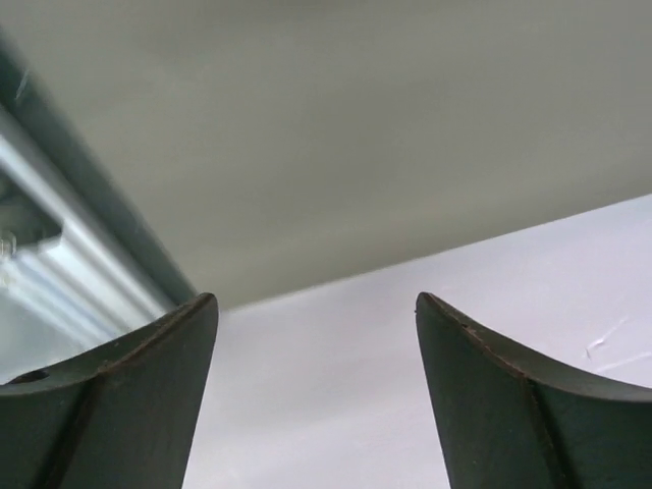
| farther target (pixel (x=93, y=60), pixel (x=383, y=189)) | pixel (x=383, y=189) |
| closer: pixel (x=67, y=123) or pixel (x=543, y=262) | pixel (x=67, y=123) |
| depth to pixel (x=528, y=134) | 12.2 inches |
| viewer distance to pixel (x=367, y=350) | 16.4 inches |
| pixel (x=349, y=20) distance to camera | 8.7 inches |
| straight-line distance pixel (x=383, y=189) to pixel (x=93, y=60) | 8.4 inches |
